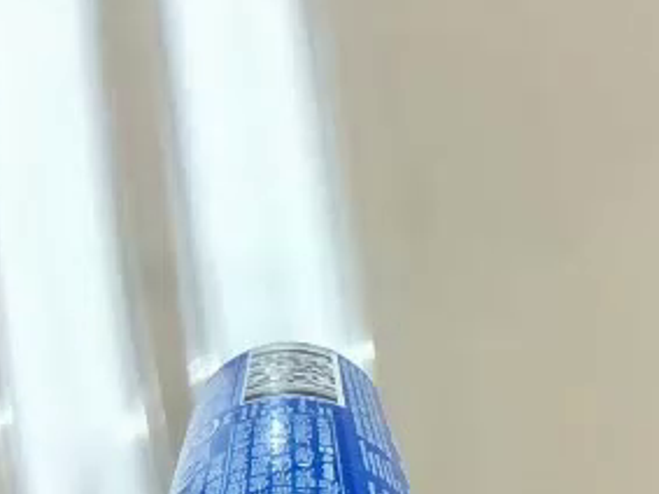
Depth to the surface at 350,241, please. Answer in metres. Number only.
0.464
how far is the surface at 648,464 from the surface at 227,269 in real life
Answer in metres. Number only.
0.269
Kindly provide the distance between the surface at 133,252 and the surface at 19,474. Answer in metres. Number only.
0.137
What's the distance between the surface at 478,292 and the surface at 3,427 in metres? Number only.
0.274
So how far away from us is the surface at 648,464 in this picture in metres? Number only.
0.464
